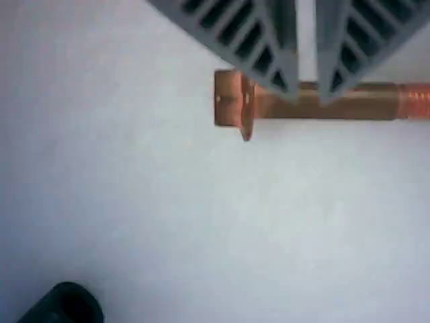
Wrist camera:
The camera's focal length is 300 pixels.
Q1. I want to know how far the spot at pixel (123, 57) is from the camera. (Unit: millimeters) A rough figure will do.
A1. 227

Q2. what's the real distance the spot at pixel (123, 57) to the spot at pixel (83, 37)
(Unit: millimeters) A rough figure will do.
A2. 33

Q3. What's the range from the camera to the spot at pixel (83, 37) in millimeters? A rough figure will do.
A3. 226

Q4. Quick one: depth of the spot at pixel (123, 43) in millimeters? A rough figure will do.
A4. 227

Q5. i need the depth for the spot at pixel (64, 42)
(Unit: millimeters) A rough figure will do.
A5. 225

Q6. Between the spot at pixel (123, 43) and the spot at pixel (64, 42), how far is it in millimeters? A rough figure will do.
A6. 43

